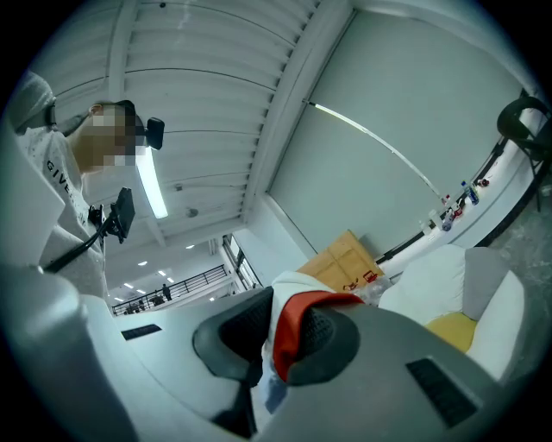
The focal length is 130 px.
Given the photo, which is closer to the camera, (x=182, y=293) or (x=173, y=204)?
(x=173, y=204)

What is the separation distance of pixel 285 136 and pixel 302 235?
1.731 m

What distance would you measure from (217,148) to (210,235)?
76.72 inches

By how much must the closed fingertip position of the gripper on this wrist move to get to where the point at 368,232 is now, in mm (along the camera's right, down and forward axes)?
(1136, 60, 1302)

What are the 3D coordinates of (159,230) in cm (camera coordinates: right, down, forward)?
(-223.8, 14.0, 196.9)

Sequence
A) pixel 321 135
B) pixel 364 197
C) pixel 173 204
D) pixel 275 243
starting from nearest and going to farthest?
pixel 364 197 < pixel 321 135 < pixel 173 204 < pixel 275 243

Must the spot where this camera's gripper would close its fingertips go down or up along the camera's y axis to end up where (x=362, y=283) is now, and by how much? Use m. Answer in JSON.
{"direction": "down", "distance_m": 0.608}

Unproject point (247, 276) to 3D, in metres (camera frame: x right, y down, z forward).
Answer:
(-1.421, 2.491, 5.735)

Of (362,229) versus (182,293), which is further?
(182,293)

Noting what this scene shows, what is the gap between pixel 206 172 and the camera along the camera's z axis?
1929 millimetres

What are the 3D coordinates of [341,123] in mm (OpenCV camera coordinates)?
(788, -1246, 1272)

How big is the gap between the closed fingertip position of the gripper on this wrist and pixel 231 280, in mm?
8192

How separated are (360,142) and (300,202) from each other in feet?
4.115

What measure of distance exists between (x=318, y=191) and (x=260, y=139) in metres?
1.325

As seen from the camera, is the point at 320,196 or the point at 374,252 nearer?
the point at 374,252

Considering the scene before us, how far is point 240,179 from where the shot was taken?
2505 millimetres

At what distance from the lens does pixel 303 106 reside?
5.032 ft

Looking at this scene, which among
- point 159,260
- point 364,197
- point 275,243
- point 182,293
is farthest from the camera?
point 182,293

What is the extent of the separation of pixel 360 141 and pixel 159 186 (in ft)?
9.192

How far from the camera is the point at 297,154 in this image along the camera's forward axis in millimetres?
1924

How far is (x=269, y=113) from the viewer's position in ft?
5.465

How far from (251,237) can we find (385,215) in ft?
9.891

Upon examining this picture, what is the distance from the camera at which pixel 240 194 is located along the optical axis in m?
2.855

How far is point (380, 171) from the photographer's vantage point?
3.725ft

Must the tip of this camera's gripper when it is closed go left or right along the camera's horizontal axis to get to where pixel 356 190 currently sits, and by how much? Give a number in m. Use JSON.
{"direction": "right", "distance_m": 0.969}

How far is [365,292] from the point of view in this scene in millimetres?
1106

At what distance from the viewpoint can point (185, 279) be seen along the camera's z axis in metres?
6.111
